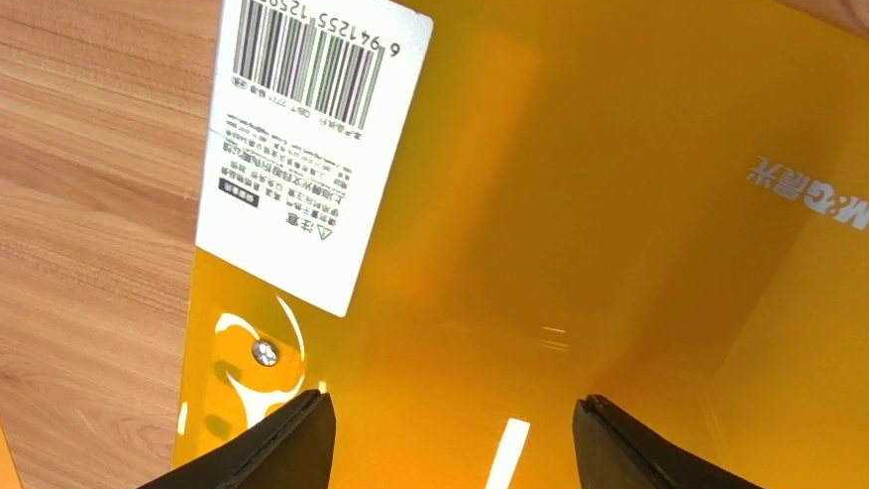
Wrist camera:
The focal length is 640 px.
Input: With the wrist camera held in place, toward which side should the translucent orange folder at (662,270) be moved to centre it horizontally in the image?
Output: left
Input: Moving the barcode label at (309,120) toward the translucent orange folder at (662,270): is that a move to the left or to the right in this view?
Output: right
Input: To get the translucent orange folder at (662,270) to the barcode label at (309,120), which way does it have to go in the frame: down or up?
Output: up
